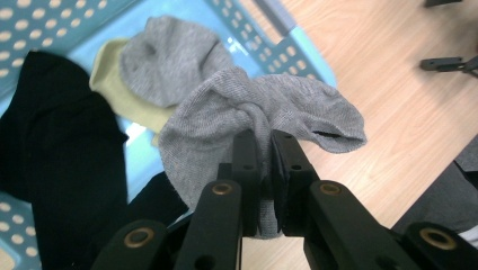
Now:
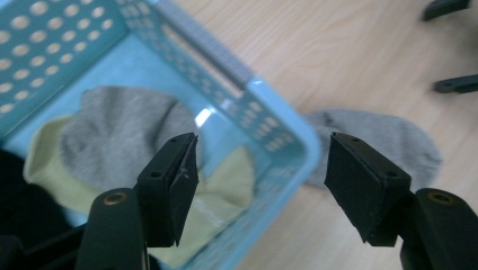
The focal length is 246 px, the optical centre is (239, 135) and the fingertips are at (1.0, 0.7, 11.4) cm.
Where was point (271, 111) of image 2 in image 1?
[303, 55]
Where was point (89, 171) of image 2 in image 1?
[144, 87]
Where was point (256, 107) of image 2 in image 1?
[291, 51]
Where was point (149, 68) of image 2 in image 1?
[195, 8]
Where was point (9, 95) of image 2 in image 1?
[81, 11]
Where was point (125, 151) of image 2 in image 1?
[182, 72]
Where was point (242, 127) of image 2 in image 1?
[269, 71]
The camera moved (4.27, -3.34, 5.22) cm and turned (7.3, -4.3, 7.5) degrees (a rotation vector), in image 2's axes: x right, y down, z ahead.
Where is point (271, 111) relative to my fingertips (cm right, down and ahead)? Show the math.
In image 1: (303, 55)
Lens distortion: small
Corrected for the turn = (303, 55) rotated by (-7.3, 4.3, -7.5) degrees = (312, 78)
Disparity in x = 312 - 271 = 41 px
Pixels from centre = 312 - 239 = 73 px
Depth = (focal length · move right - pixels from centre · move ahead) / disparity = (246 · 4.27 - 73 · 5.22) / 41 = (1050.42 - 381.06) / 41 = 669.36 / 41 = 16.3 cm
Right of the camera = (x - centre x) · depth / focal length = (271 - 239) · 16.3 / 246 = 2.1 cm
Down from the camera = (y - centre y) · depth / focal length = (111 - 135) · 16.3 / 246 = -1.6 cm
From the fingertips = (right, down, depth) - fingertips = (2.1, -1.6, 16.3) - (1.0, 0.7, 11.4) = (1.1, -2.3, 4.9) cm
Between the fingers? no
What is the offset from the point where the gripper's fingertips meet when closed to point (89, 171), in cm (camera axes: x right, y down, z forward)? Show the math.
In image 1: (144, 87)
Lens distortion: small
Corrected for the turn = (144, 87) rotated by (-7.3, 4.3, -7.5) degrees = (163, 131)
Disparity in x = 163 - 89 = 74 px
Pixels from centre = 163 - 239 = -76 px
Depth = (focal length · move right - pixels from centre · move ahead) / disparity = (246 · 4.27 - (-76) · 5.22) / 74 = (1050.42 - (-396.72)) / 74 = 1447.14 / 74 = 19.6 cm
Right of the camera ≈ -12.1 cm
Down from the camera ≈ 2.9 cm
From the fingertips = (right, down, depth) - fingertips = (-12.1, 2.9, 19.6) - (1.0, 0.7, 11.4) = (-13.1, 2.2, 8.2) cm
Between the fingers? no
